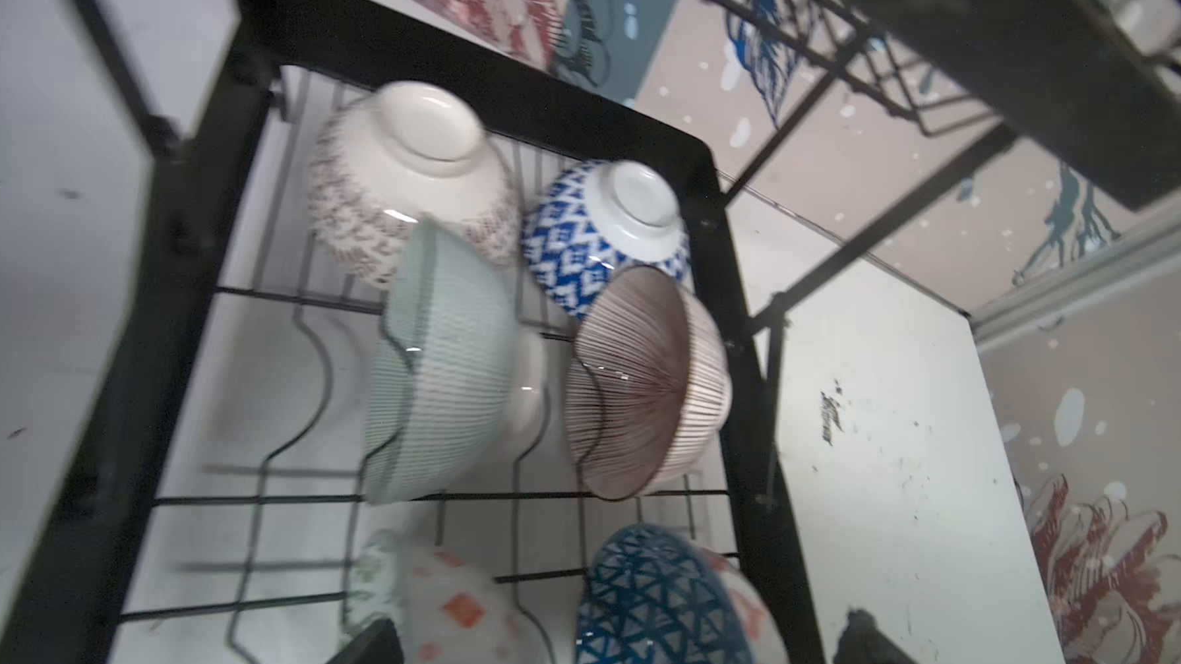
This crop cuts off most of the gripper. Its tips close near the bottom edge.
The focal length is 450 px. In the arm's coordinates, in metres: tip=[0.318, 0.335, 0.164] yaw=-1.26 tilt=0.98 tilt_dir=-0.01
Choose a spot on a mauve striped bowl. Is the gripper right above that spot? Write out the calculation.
Mauve striped bowl: at (647, 375)
Spot straight below the gripper: (486, 624)
Offset right in the image ≈ 0.075 m
Offset up in the image ≈ 0.127 m
Image right, in the arm's axes = (cos(yaw), sin(yaw)) = (cos(-1.26), sin(-1.26)) = (0.306, -0.952)
Image up, in the arm's axes = (-sin(yaw), cos(yaw)) = (0.952, 0.306)
Move = offset right × image right + offset up × image up = 0.075 × (0.306, -0.952) + 0.127 × (0.952, 0.306) = (0.144, -0.033) m
Goal = tip + move = (0.318, 0.335) + (0.144, -0.033) = (0.462, 0.302) m
Length of the move = √(0.144² + (-0.033)²) = 0.148 m
Lined up (within 0.02 m)? 0.148 ≥ 0.02, so no
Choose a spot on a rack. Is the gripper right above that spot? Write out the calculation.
Rack: at (353, 43)
Spot straight below the gripper: (486, 624)
Offset right in the image ≈ -0.116 m
Offset up in the image ≈ 0.283 m
Image right, in the arm's axes = (cos(yaw), sin(yaw)) = (cos(-1.26), sin(-1.26)) = (0.306, -0.952)
Image up, in the arm's axes = (-sin(yaw), cos(yaw)) = (0.952, 0.306)
Move = offset right × image right + offset up × image up = -0.116 × (0.306, -0.952) + 0.283 × (0.952, 0.306) = (0.234, 0.197) m
Goal = tip + move = (0.318, 0.335) + (0.234, 0.197) = (0.552, 0.532) m
Length of the move = √(0.234² + 0.197²) = 0.306 m
Lined up (within 0.02 m)? 0.306 ≥ 0.02, so no
